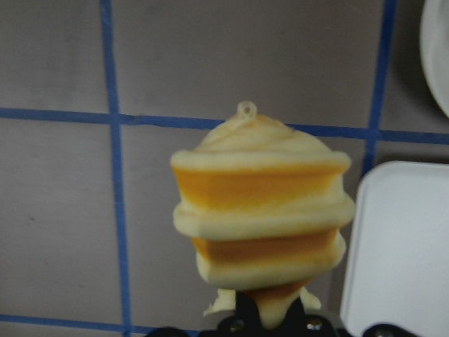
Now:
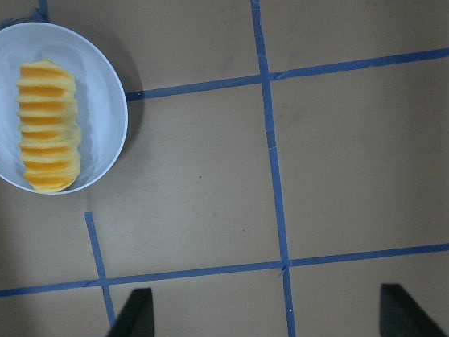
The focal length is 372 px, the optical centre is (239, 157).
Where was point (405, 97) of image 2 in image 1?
hidden
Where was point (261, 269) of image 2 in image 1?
[98, 328]
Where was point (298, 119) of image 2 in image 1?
[151, 175]
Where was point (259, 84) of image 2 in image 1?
[107, 125]
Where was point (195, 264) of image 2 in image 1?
[23, 310]
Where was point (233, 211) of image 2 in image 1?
[69, 262]
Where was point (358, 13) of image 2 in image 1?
[237, 63]
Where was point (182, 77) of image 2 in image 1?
[12, 100]
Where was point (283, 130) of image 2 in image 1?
[133, 185]
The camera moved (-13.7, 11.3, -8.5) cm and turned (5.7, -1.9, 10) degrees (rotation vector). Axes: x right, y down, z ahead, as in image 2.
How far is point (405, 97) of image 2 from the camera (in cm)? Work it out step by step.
Match in image 1: hidden, so can't triangulate
Depth by eye ≈ 43.6 cm
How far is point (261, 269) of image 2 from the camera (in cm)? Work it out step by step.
Match in image 1: (98, 328)
Lens distortion: small
With the camera's turn undone = (98, 328) rotated by (-5.7, 1.9, -10) degrees = (141, 395)
Parallax in y = 395 - 269 = 126 px
Pixels from centre = 395 - 157 = 238 px
Depth = (focal length × move down - pixels from centre × move ahead) / parallax = (372 × 11.3 - 238 × (-8.5)) / 126 = (4203.6 - (-2023)) / 126 = 6226.6 / 126 = 49.4 cm
